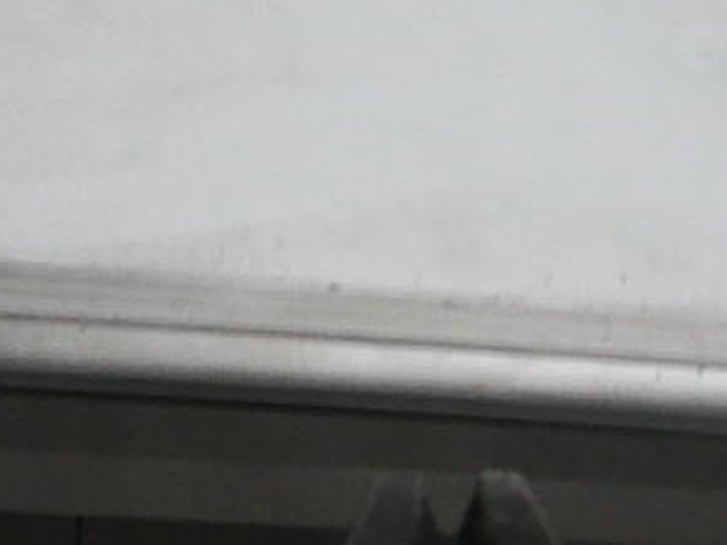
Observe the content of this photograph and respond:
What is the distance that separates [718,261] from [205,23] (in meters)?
0.108

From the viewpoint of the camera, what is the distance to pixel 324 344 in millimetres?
226

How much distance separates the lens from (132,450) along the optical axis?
0.745 ft

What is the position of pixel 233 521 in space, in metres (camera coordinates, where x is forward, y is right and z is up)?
(0.240, -0.024, -0.047)

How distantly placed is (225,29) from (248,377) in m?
0.066

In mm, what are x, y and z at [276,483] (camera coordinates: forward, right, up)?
(233, -16, -39)

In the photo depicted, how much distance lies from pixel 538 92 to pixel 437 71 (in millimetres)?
20

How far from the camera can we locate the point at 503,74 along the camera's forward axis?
0.239 meters

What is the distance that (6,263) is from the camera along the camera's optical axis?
0.748 feet

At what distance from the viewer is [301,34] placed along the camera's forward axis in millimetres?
237

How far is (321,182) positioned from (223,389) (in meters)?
0.042

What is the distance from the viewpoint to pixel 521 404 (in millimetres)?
226

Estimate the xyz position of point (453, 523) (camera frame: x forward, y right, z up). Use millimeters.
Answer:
(104, 7, -21)

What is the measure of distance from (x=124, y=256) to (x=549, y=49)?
9.0 centimetres

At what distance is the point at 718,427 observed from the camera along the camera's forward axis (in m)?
0.231

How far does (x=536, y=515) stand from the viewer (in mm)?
104

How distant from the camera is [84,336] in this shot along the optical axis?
0.727 ft

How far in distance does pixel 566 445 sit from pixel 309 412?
47 mm
